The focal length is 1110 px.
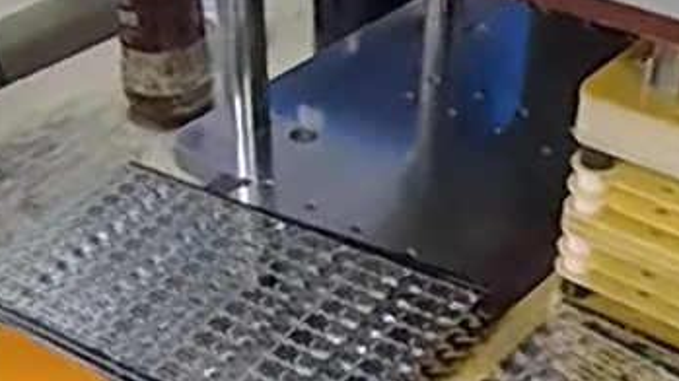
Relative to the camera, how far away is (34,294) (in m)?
0.463

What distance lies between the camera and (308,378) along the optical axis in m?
0.424

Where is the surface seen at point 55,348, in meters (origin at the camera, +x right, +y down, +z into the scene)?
(-0.118, 0.066, 0.452)

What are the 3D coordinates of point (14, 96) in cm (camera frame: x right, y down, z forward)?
(-24.5, -7.1, 82.6)

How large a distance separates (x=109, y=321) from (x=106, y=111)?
0.391m

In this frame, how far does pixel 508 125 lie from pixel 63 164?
1.000ft

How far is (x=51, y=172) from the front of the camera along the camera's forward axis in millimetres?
724

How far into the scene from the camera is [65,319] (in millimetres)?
449

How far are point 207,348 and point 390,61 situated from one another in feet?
1.103

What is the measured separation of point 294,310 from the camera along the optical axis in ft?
1.503

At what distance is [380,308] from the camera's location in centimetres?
45.9

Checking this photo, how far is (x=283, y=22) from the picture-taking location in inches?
36.27

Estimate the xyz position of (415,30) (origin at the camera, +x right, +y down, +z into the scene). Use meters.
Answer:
(0.048, -0.103, 0.724)

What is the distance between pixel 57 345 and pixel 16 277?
1.69 inches

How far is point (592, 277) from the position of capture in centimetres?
39.9

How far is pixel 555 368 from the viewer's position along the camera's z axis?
356 mm

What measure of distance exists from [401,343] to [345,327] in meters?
0.025
